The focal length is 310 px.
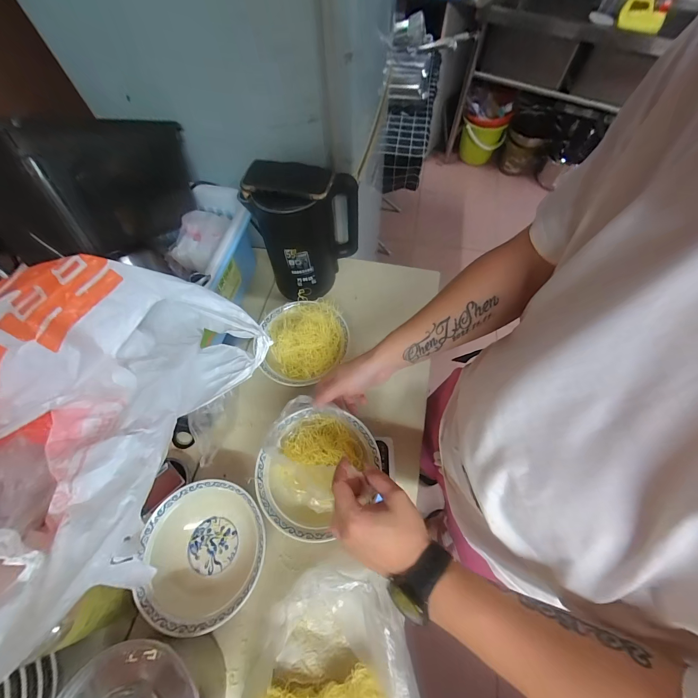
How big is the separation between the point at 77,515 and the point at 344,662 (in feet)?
1.329

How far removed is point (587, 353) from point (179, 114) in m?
0.807

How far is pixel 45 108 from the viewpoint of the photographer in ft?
1.621

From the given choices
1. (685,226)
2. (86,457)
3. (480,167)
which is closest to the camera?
(685,226)

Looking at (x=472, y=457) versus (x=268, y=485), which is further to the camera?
(x=268, y=485)

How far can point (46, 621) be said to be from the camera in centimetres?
24.1

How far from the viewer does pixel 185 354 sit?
0.433 meters

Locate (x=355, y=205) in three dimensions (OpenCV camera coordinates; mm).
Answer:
(12, -288, 616)

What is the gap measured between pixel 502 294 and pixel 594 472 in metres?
0.218

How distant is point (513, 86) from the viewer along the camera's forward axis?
186.2 centimetres

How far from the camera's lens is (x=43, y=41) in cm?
54.9

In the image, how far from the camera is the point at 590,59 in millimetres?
1509

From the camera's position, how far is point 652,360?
20.1 cm

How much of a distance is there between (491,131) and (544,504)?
2.373 m

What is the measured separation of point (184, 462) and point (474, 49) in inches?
90.11

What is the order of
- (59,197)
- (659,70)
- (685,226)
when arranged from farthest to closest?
(59,197) > (659,70) > (685,226)

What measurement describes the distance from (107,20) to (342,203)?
41.6 centimetres

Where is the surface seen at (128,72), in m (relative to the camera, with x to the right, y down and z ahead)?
(-0.384, -0.481, 0.534)

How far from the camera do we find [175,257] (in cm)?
58.7

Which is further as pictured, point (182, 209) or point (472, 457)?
point (182, 209)

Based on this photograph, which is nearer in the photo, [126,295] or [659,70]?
[659,70]

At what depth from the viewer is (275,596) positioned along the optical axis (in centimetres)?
47.0

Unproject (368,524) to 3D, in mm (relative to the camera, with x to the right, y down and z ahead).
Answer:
(20, 178, 310)
